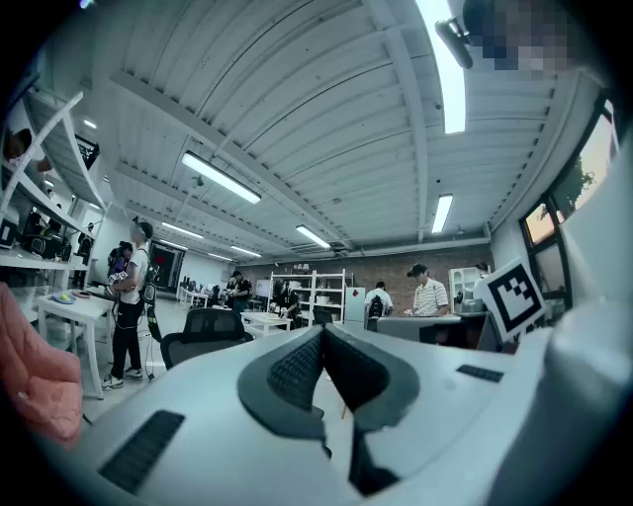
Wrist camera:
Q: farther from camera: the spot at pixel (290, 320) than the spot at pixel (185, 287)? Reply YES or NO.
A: NO
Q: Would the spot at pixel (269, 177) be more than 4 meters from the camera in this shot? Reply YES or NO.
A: NO
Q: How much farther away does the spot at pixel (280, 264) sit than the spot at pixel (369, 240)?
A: roughly 0.84 meters
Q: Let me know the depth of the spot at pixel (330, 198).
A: roughly 2.60 meters
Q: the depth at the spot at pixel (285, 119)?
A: roughly 1.28 meters
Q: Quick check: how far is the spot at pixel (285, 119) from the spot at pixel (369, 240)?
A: roughly 3.59 meters
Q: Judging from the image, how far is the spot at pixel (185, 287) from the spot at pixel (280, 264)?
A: roughly 3.71 meters
